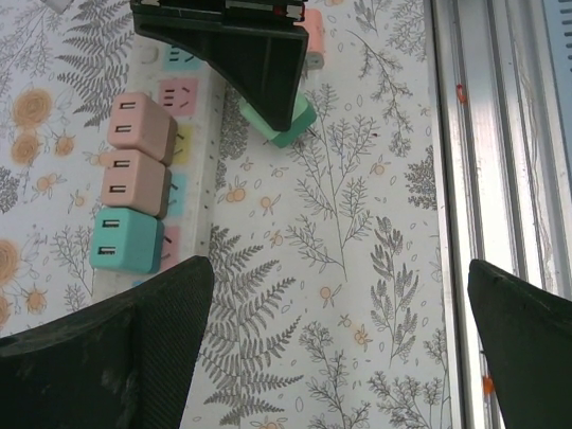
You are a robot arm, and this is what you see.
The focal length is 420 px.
Does the teal plug at (128,235) surpass 80 mm in width? (yes/no)
=> no
Need depth of the blue outlet at (180,181) from the camera. Report lengths in millimetres. A rough figure will do. Reply in plain English.
=> The camera is 323 mm from the blue outlet at (180,181).
